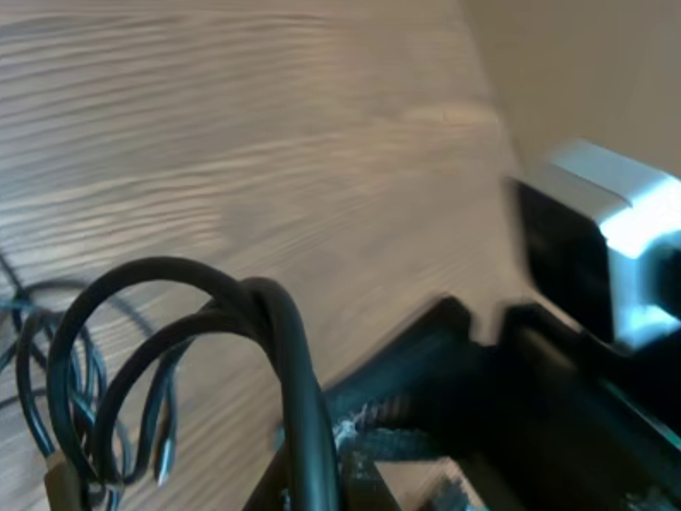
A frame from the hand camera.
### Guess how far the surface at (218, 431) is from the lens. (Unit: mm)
401 mm

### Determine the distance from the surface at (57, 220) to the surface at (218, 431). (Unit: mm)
183 mm

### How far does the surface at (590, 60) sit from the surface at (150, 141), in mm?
584 mm

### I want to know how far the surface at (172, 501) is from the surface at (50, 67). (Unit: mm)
304 mm

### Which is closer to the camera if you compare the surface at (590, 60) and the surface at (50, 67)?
The surface at (50, 67)

